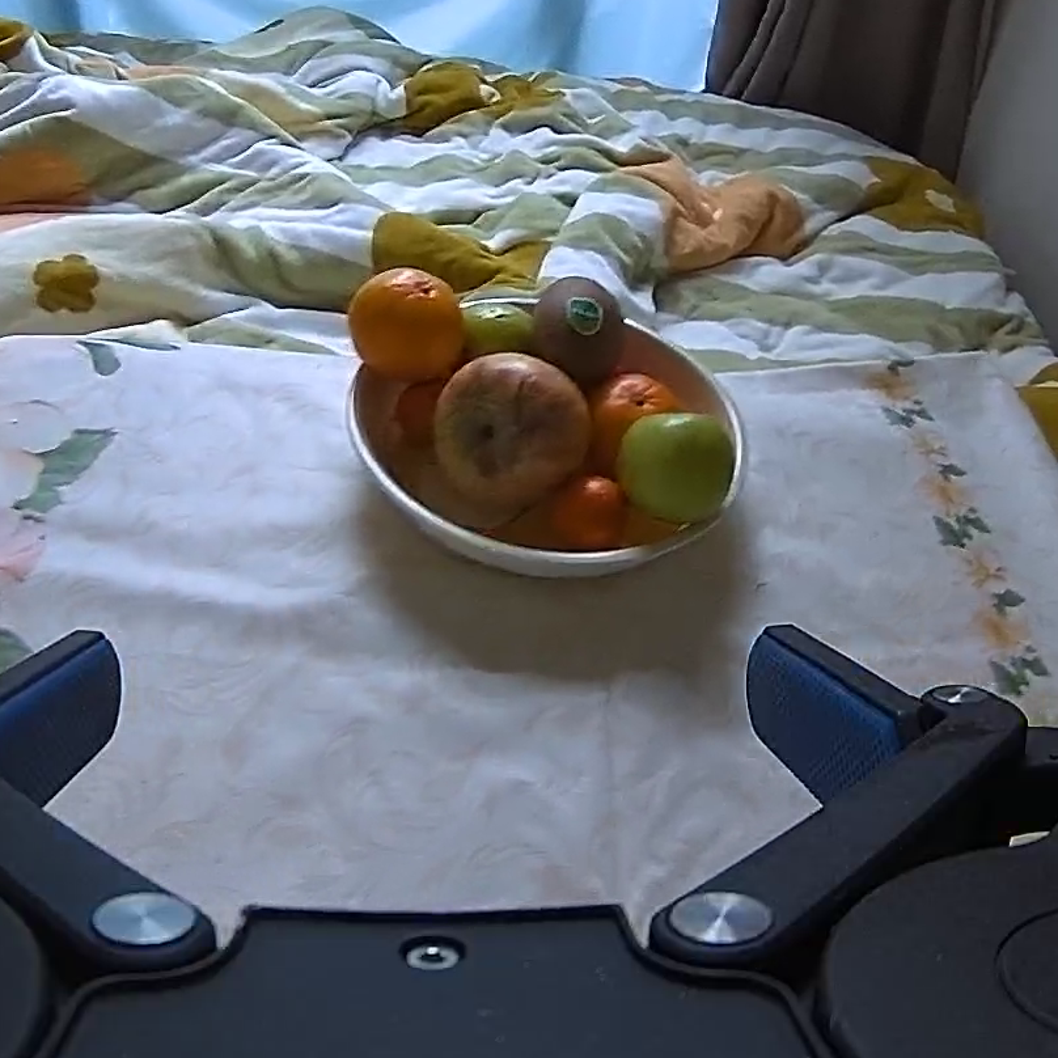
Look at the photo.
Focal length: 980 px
Query: If the small orange at pixel (406,313) rolls and bumps the green fruit at pixel (676,461), does the green fruit at pixel (676,461) get pushed right or left as the camera sees it?
Result: right
Query: Which piece, right or left, would the green fruit at pixel (676,461) land in if the picture were sliced top to bottom at a point between the green fruit at pixel (676,461) and the small orange at pixel (406,313)?
Result: right
